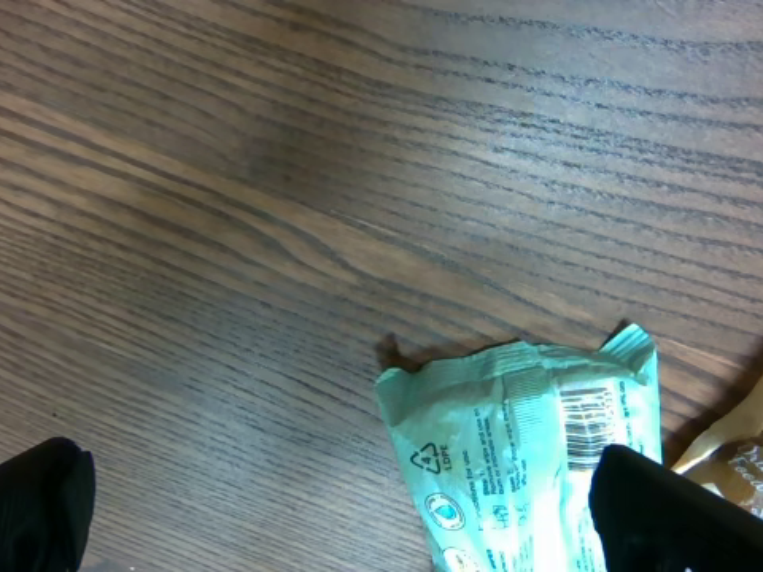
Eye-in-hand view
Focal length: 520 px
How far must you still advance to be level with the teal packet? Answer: 44 millimetres
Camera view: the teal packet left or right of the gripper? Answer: right
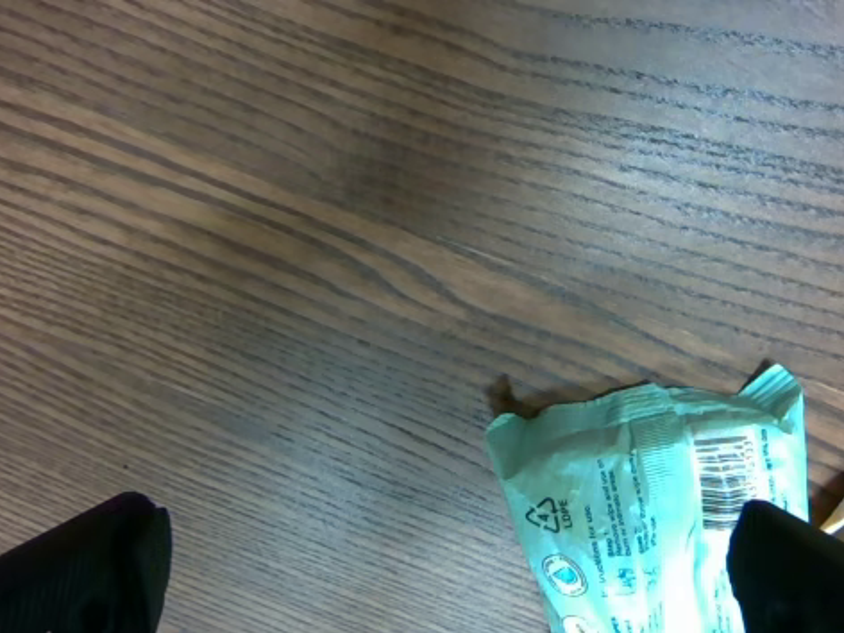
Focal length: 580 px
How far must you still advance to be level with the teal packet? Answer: 44 millimetres
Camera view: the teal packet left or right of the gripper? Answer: right
